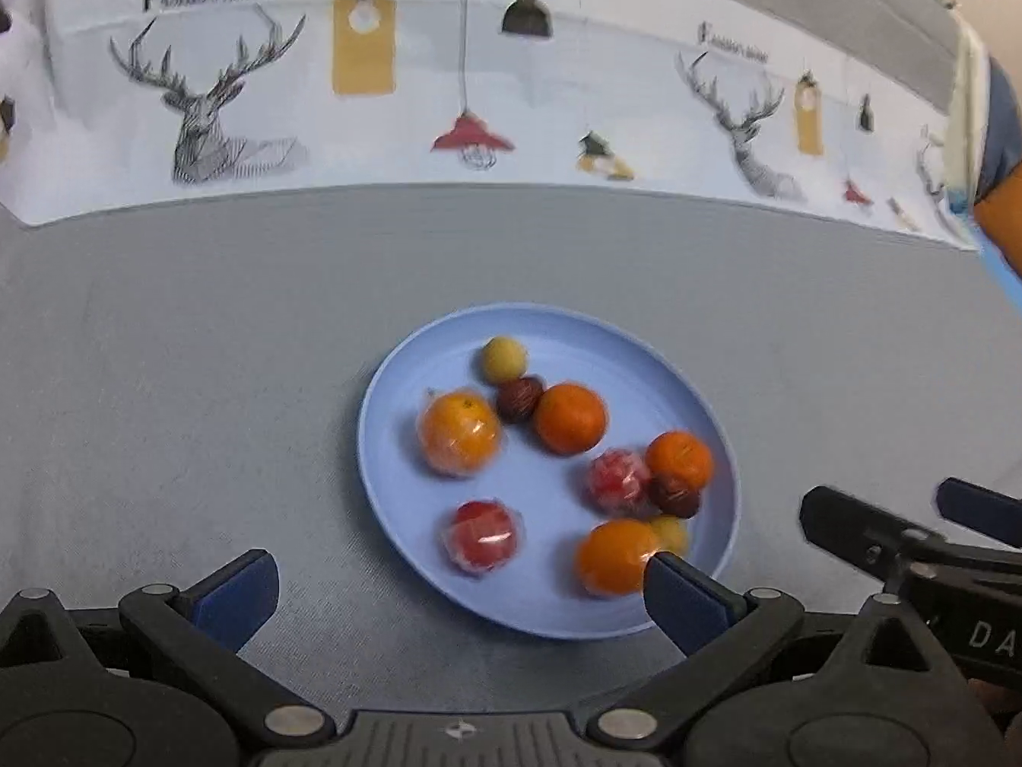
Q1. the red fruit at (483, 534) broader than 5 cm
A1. No.

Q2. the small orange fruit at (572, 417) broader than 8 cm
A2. No.

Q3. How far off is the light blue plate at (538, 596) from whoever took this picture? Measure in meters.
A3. Approximately 0.249 m.

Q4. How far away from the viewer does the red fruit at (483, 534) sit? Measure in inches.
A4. About 9.4 in.

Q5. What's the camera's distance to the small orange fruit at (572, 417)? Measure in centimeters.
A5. Somewhere near 28.7 cm.

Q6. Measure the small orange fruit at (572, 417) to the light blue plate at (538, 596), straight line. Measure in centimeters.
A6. 9.3 cm

